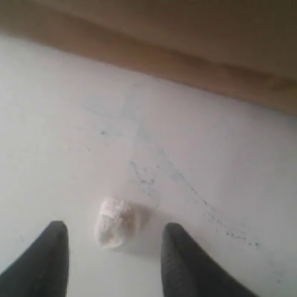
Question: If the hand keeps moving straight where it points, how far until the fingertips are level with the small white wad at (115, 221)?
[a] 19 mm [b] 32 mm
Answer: [b] 32 mm

